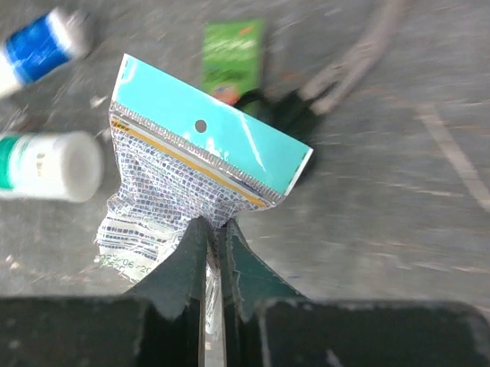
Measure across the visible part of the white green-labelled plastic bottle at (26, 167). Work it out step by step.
Actual size ≈ 4.1 cm
Endpoints: (26, 134), (26, 197)
Size in the image = 197 − 134 = 63 px
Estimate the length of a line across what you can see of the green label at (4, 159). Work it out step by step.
Actual size ≈ 3.4 cm
Endpoints: (2, 188), (7, 136)
Size in the image = √((7 − 2)² + (188 − 136)²) = 52 px
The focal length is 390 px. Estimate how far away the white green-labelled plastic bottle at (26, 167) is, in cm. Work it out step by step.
Depth = focal length × actual size ÷ size in the image = 390 × 4.1 ÷ 63 = 25.4 cm
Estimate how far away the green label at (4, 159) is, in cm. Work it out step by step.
Depth = focal length × actual size ÷ size in the image = 390 × 3.4 ÷ 52 = 25.5 cm
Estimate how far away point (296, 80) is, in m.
0.24
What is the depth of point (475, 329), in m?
0.03
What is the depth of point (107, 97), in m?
0.27
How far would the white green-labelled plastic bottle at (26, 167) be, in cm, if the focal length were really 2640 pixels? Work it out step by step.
Depth = focal length × actual size ÷ size in the image = 2640 × 4.1 ÷ 63 = 171.8 cm
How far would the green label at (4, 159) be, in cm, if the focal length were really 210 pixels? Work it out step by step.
Depth = focal length × actual size ÷ size in the image = 210 × 3.4 ÷ 52 = 13.7 cm
